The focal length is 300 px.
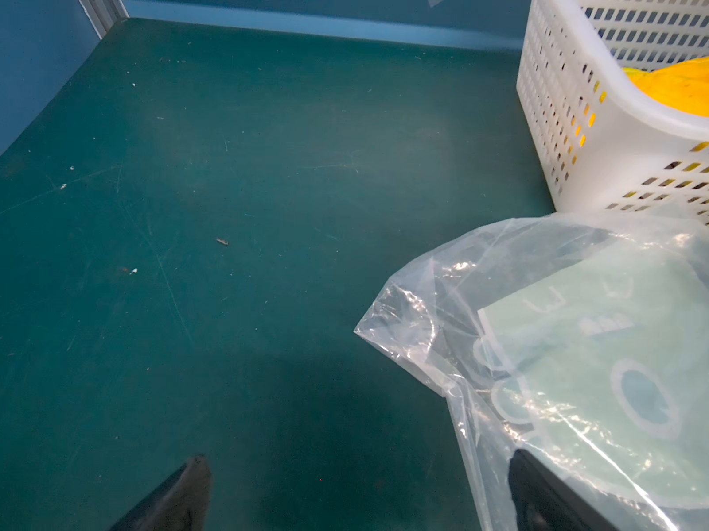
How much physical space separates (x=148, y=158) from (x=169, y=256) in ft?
0.331

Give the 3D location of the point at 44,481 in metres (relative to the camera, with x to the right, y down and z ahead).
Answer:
(-0.156, 0.101, 0.149)

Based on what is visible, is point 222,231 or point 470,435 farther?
point 222,231

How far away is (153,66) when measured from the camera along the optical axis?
1.055 ft

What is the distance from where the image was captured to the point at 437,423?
163 mm

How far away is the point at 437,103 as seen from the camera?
30.2 cm

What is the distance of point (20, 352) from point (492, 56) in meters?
0.479

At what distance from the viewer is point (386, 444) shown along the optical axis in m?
0.157

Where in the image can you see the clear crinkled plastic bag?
(584, 358)

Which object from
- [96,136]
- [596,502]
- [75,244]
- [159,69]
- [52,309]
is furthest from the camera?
[159,69]

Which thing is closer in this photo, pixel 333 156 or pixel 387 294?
pixel 387 294

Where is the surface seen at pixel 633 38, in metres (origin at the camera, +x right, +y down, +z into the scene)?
(0.283, -0.216, 0.302)

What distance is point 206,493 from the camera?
8.7 centimetres

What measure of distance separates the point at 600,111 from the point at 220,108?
30.1cm

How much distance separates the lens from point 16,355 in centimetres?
17.9

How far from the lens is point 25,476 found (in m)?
0.150

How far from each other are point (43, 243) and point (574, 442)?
0.359m

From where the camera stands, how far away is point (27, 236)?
21.7 centimetres
